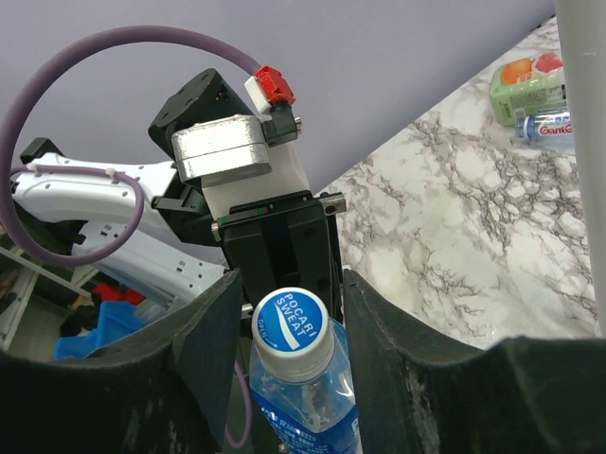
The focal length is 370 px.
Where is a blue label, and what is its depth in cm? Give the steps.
Position in the image: (289, 323)
Opposite edges: (272, 347), (307, 296)
Size in the image = √((307 − 272)² + (347 − 296)²) = 62 px
Physical size ≈ 2.4 cm
Depth = focal length × physical size / size in the image = 370 × 2.4 / 62 = 14.3 cm
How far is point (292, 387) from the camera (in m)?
0.154
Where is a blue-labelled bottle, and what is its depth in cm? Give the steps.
Position in the image: (550, 127)
Opposite edges: (544, 110), (544, 144)
Size in the image = 144 − 110 = 34 px
Physical size ≈ 4.7 cm
Depth = focal length × physical size / size in the image = 370 × 4.7 / 34 = 51.1 cm
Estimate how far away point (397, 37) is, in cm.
69.0
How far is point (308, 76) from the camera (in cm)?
68.6
